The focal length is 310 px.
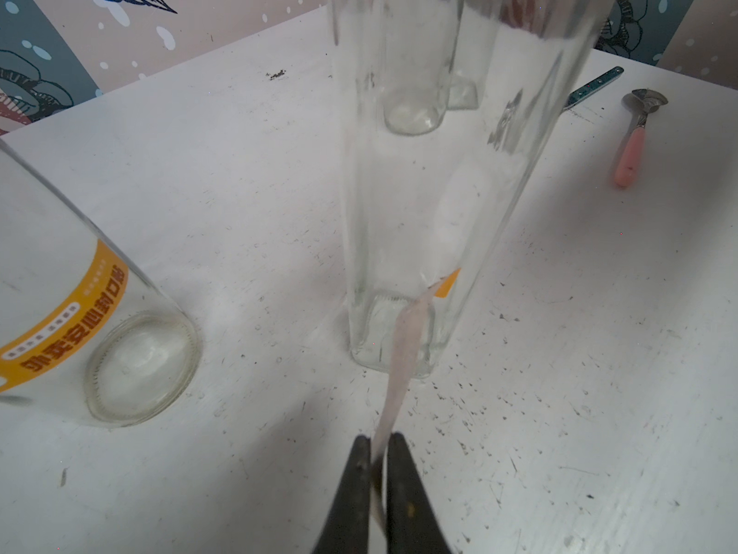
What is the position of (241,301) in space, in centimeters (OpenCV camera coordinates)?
(-9.4, 1.7, 23.4)

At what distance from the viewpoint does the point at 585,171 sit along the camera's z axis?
0.290 metres

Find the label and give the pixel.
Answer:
(402, 345)

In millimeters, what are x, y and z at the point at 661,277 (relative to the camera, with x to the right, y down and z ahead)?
(218, 0, 225)

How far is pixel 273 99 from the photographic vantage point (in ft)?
1.279

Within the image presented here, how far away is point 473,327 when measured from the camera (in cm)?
21.3

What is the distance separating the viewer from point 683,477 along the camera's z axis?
162 mm

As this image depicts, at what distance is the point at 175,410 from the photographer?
19.5 centimetres

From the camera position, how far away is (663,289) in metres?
0.220

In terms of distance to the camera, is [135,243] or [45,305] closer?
[45,305]

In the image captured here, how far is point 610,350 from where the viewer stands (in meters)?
0.199

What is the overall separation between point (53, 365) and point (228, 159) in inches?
9.90

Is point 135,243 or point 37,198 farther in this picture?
point 135,243

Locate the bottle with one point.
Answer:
(414, 201)

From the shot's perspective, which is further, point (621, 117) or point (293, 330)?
point (621, 117)

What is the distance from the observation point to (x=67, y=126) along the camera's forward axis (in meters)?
0.380

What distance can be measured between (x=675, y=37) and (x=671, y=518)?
0.555 meters

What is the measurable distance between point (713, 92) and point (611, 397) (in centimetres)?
40.6

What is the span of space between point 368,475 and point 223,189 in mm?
293
